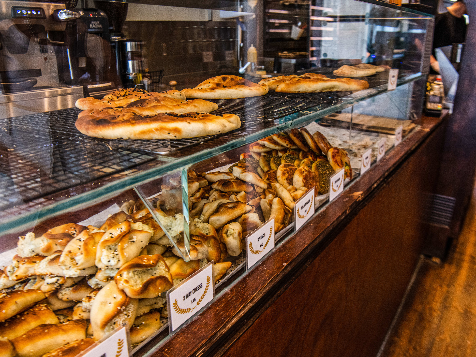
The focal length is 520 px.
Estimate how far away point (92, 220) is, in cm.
73.6
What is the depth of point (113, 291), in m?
0.619
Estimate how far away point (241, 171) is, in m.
0.969
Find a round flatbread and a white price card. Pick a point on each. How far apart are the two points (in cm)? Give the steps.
Round flatbread: at (155, 125), depth ≈ 69.7 cm
White price card: at (190, 297), depth ≈ 68.7 cm
Offset across the image ≈ 23.2 cm
Depth offset = 69.7 - 68.7 = 1.0 cm
Distance = sqrt(offset across the image^2 + depth offset^2) = sqrt(23.2^2 + 1.0^2) = 23.2 cm
